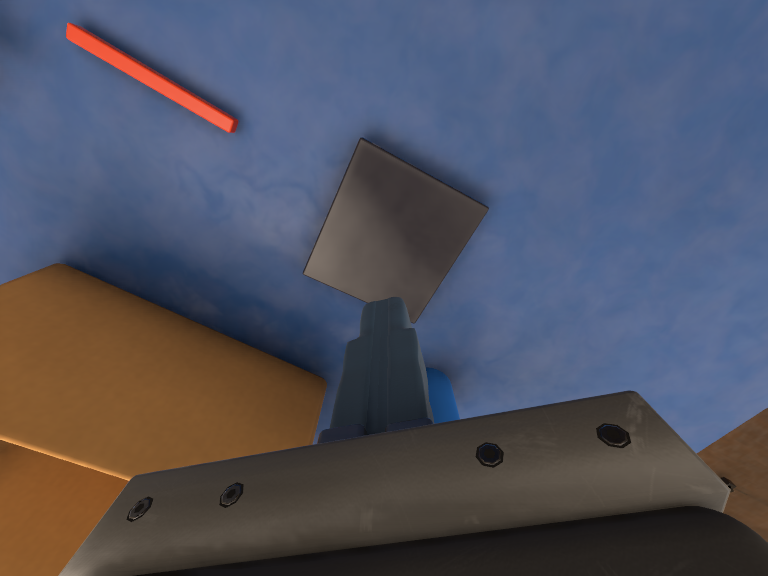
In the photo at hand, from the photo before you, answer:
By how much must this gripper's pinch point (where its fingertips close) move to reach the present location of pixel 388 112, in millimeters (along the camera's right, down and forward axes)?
(2, -163, 116)

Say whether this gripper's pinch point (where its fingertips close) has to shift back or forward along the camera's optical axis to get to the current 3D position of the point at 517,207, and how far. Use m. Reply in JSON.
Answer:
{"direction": "forward", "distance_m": 0.149}

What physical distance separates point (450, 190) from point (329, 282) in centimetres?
14.6

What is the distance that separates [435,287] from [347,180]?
0.13 metres

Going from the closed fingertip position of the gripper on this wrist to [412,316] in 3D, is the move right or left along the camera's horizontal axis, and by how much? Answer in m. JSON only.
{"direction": "right", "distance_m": 0.029}

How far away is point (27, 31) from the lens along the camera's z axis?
9.79 inches

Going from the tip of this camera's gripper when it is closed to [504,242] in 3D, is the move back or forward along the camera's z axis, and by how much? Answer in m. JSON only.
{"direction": "forward", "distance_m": 0.164}

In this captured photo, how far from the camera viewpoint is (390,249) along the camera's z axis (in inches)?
11.99

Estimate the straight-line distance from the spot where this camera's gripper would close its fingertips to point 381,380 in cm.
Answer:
5.6

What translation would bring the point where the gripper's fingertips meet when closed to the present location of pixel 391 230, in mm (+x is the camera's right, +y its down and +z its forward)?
(5, -68, 142)

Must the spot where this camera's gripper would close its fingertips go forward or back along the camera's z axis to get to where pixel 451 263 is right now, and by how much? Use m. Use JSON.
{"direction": "forward", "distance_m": 0.156}

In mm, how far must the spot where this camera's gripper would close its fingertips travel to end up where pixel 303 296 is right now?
215

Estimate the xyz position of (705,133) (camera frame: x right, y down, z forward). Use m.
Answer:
(0.278, -0.133, 0.273)

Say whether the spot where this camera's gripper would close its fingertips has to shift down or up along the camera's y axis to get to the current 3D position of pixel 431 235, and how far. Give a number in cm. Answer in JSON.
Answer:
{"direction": "up", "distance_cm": 6.3}

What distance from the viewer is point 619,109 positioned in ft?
0.87

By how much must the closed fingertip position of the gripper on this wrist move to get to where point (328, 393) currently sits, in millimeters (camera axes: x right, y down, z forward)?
(-74, 123, 257)

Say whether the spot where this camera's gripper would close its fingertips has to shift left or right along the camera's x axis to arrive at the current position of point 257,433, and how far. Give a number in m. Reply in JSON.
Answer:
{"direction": "left", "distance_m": 0.119}

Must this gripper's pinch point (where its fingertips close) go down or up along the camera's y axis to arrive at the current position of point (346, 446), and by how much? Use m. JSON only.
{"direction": "down", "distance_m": 0.019}

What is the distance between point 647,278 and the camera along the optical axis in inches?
13.13

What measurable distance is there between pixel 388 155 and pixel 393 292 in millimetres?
130
